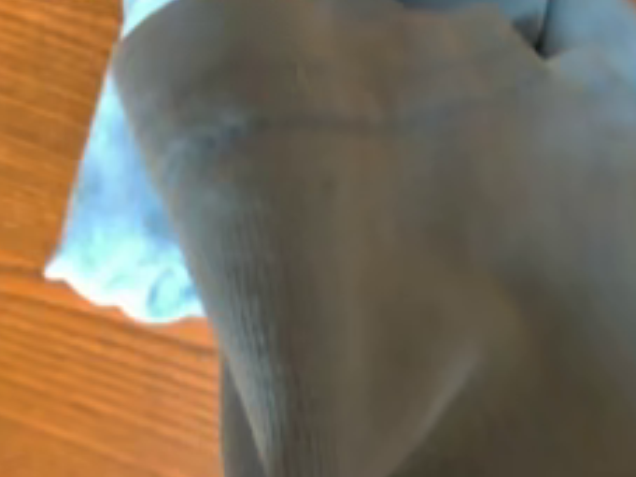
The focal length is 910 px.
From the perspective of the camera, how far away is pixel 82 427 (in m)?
0.356

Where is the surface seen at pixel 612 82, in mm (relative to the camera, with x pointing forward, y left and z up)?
(218, -70, 37)

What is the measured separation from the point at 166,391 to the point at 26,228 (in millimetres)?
77

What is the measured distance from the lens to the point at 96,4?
0.268m

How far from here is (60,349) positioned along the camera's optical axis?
34.0cm

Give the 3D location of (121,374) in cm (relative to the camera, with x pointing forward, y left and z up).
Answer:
(33.6, 7.3, -5.0)

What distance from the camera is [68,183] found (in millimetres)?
302

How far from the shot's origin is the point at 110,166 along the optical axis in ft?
0.826

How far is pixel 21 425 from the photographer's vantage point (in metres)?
0.366

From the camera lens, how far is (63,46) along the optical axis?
27.9 cm

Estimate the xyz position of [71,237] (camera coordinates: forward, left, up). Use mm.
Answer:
(255, 69, 0)

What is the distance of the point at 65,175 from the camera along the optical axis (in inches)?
11.87

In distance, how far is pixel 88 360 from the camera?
338mm
